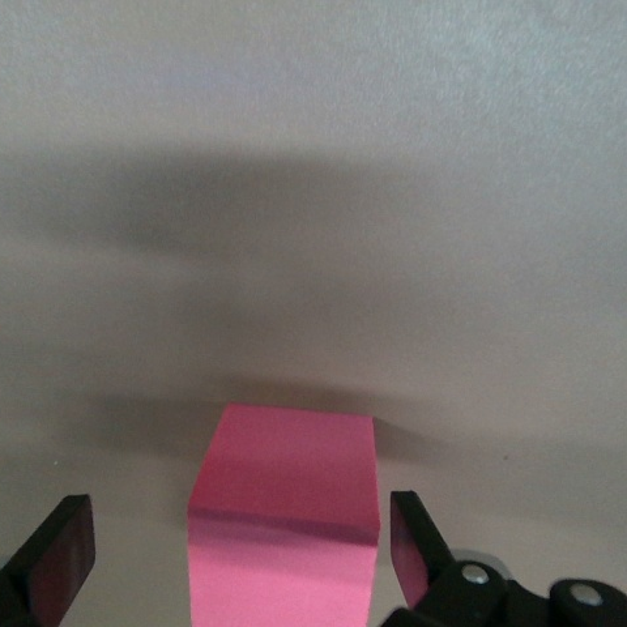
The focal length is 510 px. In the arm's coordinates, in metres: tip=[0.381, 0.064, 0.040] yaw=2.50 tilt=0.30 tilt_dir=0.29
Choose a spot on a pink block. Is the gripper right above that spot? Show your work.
Pink block: at (282, 503)
Spot straight below the gripper: (242, 499)
Error right in the image ≈ 0.015 m
Error up in the image ≈ 0.011 m
Image right, in the arm's axes = (cos(yaw), sin(yaw)) = (cos(2.50), sin(2.50)) = (-0.801, 0.598)
Image up, in the arm's axes = (-sin(yaw), cos(yaw)) = (-0.598, -0.801)
Move = error right × image right + error up × image up = 0.015 × (-0.801, 0.598) + 0.011 × (-0.598, -0.801) = (-0.019, 0.000) m
Goal = tip + move = (0.381, 0.064) + (-0.019, 0.000) = (0.362, 0.064) m
Length of the move = √((-0.019)² + 0.000²) = 0.019 m
Lined up (within 0.02 m)? 0.019 < 0.02, so yes
